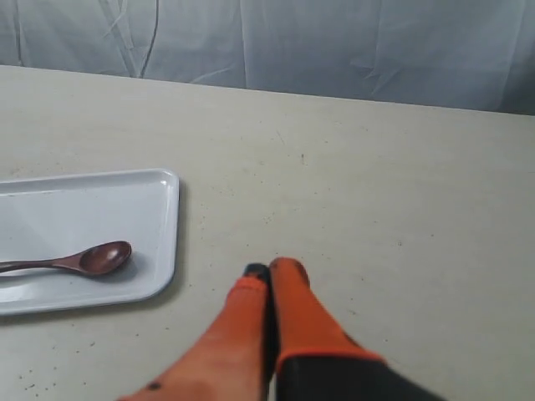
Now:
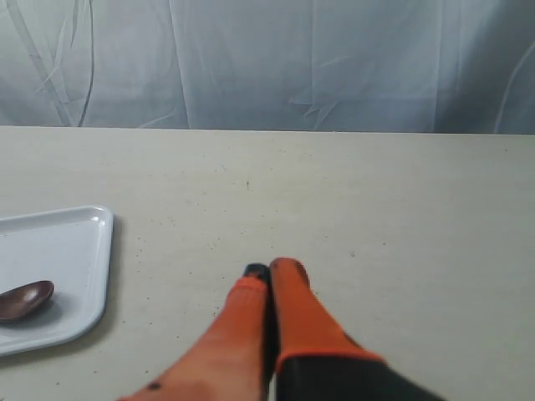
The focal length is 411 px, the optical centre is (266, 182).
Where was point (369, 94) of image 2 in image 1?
[435, 63]
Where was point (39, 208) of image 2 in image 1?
[113, 165]
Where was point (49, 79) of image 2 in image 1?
[116, 25]
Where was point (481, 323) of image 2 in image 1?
[515, 327]
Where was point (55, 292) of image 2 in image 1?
[132, 252]
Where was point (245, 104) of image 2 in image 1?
[304, 63]
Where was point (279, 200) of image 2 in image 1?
[332, 178]
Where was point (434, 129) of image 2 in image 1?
[500, 107]
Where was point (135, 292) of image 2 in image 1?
[199, 259]
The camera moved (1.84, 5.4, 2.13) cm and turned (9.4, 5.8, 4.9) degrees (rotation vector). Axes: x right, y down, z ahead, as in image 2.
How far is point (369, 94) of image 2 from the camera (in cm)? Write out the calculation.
In image 1: (435, 63)
Lens distortion: small
Corrected for the turn = (435, 63) rotated by (-9.4, -5.8, -4.9) degrees = (376, 125)
Shift in y = 125 - 94 = 31 px
Pixels from centre = 125 - 182 = -57 px
Depth = (focal length * move down - pixels from centre * move ahead) / shift = (411 * 5.4 - (-57) * 2.13) / 31 = (2219.4 - (-121.41)) / 31 = 2340.81 / 31 = 75.5 cm
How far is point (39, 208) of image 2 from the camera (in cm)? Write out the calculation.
In image 1: (113, 165)
Lens distortion: small
Corrected for the turn = (113, 165) rotated by (-9.4, -5.8, -4.9) degrees = (64, 249)
Shift in y = 249 - 208 = 41 px
Pixels from centre = 249 - 182 = 67 px
Depth = (focal length * move down - pixels from centre * move ahead) / shift = (411 * 5.4 - 67 * 2.13) / 41 = (2219.4 - 142.71) / 41 = 2076.69 / 41 = 50.7 cm
